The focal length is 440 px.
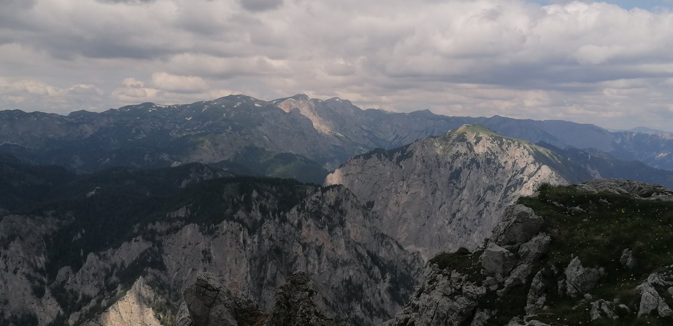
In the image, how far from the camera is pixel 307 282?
65.4 m

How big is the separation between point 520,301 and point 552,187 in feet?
78.4

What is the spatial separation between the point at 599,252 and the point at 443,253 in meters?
19.3

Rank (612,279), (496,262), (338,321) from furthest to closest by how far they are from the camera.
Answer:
1. (338,321)
2. (496,262)
3. (612,279)

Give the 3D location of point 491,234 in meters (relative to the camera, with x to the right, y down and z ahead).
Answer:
(19.81, 9.19, 56.27)

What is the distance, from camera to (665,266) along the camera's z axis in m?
37.3

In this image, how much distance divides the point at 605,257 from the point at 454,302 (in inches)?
573

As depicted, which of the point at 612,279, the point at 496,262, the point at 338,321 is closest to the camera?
the point at 612,279

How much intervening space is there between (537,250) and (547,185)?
1686cm

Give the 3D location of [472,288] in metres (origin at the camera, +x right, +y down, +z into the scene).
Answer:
(13.93, 12.98, 45.05)

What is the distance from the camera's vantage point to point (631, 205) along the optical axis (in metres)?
50.3

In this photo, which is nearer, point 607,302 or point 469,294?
point 607,302

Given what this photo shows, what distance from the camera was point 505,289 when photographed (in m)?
43.5

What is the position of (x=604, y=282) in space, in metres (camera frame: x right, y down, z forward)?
(23.94, 10.74, 39.39)

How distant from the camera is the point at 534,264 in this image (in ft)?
147

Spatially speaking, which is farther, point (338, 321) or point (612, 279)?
point (338, 321)

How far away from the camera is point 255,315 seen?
67.3 metres

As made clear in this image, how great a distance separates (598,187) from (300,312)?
44.7 metres

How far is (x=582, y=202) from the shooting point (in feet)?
175

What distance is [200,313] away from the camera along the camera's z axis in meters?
63.2

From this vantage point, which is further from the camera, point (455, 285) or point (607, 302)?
point (455, 285)

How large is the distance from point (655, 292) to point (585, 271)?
693 centimetres

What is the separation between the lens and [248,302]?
68.9 meters
